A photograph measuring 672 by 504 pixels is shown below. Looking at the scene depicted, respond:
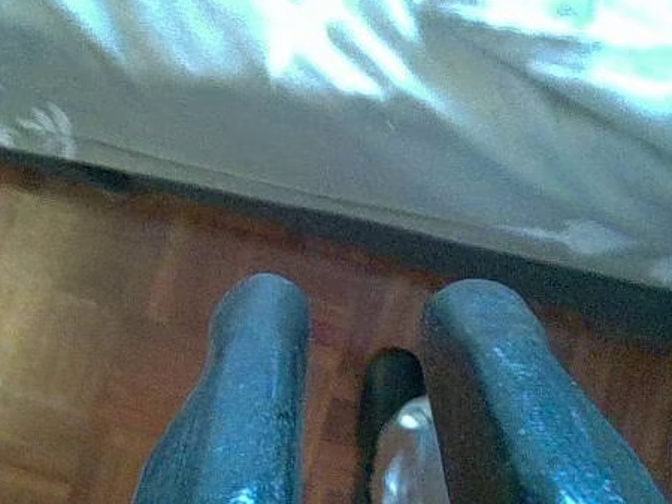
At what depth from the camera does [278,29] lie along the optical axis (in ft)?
0.87

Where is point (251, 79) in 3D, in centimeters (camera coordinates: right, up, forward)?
(-3.9, 7.9, 27.9)

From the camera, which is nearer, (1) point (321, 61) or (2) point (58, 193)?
(1) point (321, 61)

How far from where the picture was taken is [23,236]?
661mm

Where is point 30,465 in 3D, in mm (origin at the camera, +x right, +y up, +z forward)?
(-338, -237, 642)

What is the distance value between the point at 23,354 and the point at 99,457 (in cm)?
14.2

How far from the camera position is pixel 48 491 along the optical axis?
642mm

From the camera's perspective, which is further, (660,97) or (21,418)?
(21,418)

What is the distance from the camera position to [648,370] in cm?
68.9

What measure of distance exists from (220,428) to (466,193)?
11.29 inches

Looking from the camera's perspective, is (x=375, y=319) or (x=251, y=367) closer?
(x=251, y=367)

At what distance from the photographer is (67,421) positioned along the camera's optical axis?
65.0 centimetres

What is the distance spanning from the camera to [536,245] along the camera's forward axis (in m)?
0.39

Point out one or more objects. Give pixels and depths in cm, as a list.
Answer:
- wooden floor [6, 370]: 64.8 cm

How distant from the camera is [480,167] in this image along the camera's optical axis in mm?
302

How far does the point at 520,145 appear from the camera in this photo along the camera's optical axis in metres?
0.28

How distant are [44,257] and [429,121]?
21.10 inches

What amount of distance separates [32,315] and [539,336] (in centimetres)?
68.2
